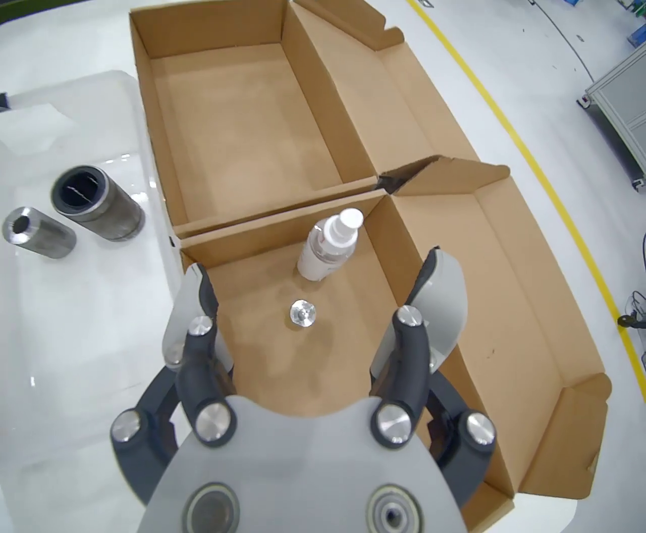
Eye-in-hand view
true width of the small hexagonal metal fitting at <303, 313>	30 millimeters
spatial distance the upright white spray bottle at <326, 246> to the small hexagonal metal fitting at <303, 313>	109 millimeters
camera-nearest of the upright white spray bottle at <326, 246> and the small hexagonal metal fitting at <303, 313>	the upright white spray bottle
